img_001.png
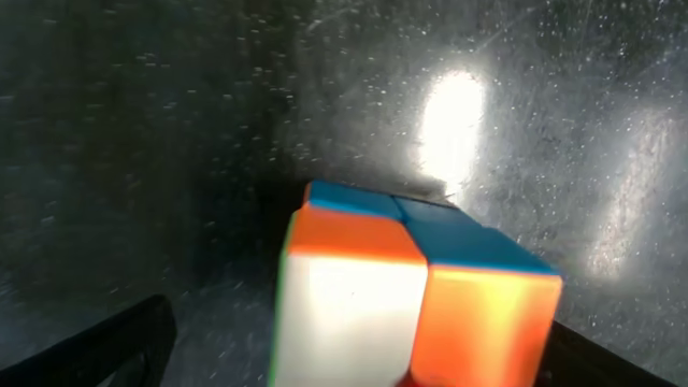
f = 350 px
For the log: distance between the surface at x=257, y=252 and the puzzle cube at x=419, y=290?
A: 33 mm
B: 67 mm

B

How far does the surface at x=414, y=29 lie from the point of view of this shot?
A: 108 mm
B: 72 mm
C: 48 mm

A

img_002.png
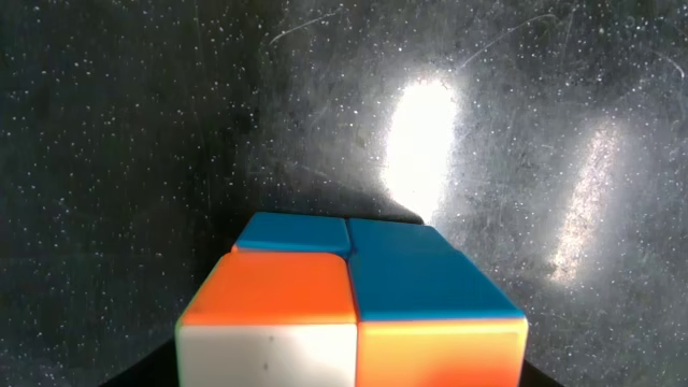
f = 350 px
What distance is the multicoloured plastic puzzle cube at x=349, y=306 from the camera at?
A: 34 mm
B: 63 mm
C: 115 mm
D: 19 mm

B

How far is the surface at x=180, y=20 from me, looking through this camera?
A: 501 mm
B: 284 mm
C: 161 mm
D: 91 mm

D

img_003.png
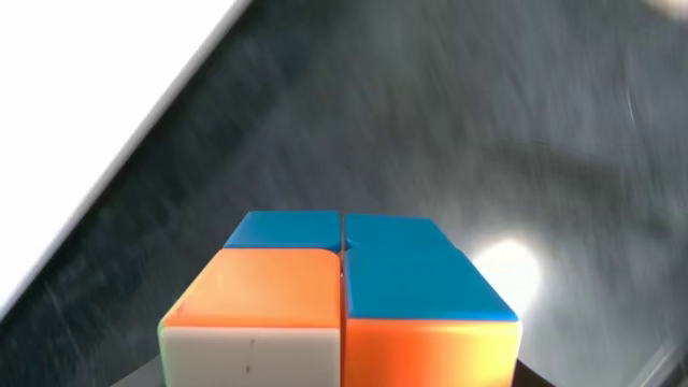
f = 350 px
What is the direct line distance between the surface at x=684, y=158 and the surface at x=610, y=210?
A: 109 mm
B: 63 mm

B

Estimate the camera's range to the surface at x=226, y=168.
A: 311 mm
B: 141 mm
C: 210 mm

A

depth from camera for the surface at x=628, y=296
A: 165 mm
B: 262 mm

B

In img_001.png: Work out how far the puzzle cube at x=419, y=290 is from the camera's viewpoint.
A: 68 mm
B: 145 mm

A

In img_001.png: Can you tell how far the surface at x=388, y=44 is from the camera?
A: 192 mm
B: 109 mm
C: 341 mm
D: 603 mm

B

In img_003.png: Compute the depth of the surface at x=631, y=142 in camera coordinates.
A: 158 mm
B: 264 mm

B

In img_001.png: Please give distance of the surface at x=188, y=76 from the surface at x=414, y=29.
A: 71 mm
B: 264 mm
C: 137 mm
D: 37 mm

A

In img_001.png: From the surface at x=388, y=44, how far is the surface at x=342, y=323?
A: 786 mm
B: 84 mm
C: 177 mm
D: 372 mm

B

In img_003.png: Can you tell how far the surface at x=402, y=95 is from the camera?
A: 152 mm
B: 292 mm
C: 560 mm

B

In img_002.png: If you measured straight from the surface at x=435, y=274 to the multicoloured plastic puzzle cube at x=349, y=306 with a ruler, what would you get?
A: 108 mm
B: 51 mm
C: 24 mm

C

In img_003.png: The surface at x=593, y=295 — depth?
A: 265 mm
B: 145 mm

A

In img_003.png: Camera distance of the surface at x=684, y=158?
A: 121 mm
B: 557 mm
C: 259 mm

C

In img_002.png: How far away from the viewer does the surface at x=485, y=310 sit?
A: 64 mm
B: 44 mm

A

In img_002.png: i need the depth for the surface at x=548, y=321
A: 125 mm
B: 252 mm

A

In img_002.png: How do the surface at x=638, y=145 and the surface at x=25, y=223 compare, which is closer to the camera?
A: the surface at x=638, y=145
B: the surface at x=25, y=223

B

